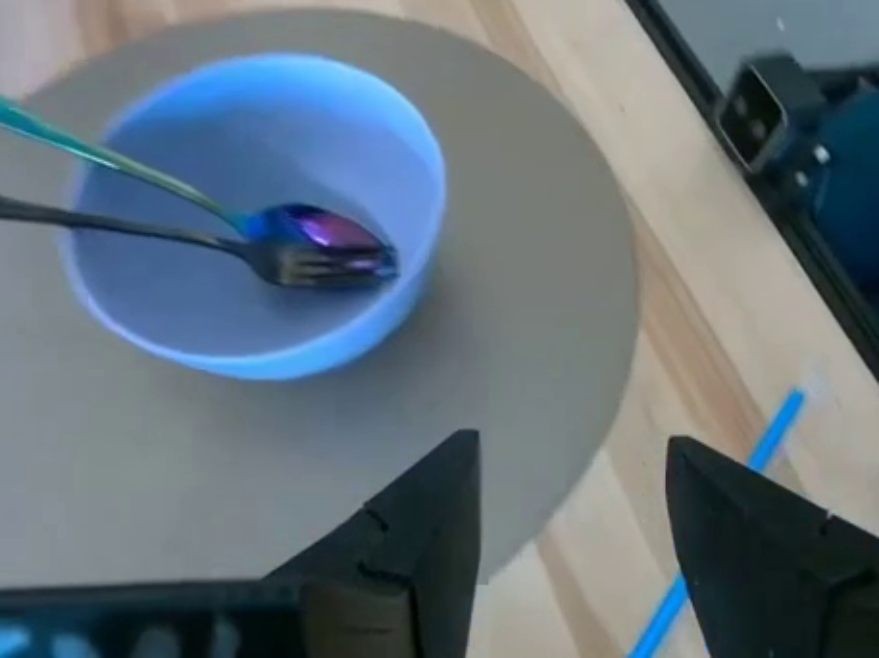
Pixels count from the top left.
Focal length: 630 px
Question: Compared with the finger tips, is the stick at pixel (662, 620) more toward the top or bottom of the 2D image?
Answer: bottom

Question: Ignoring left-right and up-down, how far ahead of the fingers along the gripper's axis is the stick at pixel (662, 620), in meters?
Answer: 0.123

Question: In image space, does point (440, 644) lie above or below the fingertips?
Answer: below

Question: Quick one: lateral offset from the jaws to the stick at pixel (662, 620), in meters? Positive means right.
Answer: 0.051

